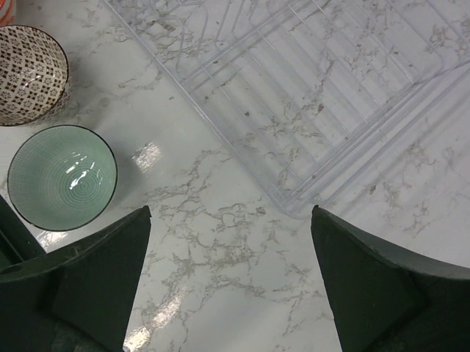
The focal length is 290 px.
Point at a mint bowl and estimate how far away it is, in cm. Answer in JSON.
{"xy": [62, 177], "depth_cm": 33.2}
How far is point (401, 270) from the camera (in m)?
0.07
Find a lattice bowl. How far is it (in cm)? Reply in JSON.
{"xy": [28, 74], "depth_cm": 35.5}
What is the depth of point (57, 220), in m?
0.31
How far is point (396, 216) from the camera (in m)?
0.37
